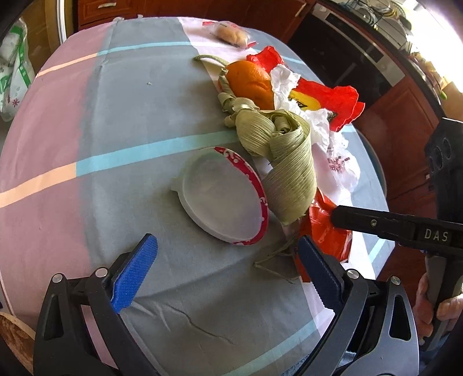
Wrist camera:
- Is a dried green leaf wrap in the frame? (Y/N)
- Y
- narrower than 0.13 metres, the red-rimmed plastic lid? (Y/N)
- Y
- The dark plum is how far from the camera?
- I'd need a view that shows the dark plum, and this one doesn't.
